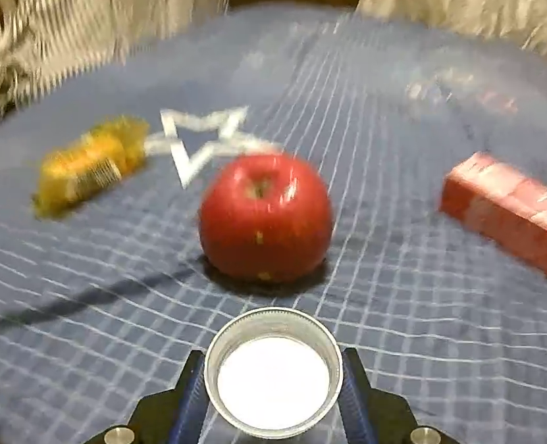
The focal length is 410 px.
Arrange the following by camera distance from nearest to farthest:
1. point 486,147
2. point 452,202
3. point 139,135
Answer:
point 452,202
point 139,135
point 486,147

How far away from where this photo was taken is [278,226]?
20.2 cm

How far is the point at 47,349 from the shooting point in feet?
0.576

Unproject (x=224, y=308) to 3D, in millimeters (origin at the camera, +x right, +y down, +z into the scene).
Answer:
(-25, 45, 207)

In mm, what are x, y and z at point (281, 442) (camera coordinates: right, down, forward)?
(3, 88, 146)

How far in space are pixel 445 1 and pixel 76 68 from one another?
47.33 inches

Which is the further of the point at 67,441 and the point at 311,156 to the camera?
the point at 311,156

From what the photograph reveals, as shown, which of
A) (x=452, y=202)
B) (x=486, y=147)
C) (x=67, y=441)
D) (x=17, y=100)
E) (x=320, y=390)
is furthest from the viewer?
(x=17, y=100)

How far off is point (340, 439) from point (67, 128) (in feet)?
1.371

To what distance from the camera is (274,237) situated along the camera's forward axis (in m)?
0.203

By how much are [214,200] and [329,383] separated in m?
0.122

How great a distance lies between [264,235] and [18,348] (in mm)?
143

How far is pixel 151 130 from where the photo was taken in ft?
1.283

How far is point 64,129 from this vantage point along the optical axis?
16.08 inches

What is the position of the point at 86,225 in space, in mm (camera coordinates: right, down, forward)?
(-130, 1, 263)

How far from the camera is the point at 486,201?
253 millimetres

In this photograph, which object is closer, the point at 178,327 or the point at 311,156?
the point at 178,327

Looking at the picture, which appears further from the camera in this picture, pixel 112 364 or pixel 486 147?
pixel 486 147

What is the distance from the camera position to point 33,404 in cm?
14.8

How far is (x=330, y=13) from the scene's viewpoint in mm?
968

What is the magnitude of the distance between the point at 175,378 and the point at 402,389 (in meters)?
0.104

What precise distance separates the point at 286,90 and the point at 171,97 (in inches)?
5.47

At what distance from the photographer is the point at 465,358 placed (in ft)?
0.589
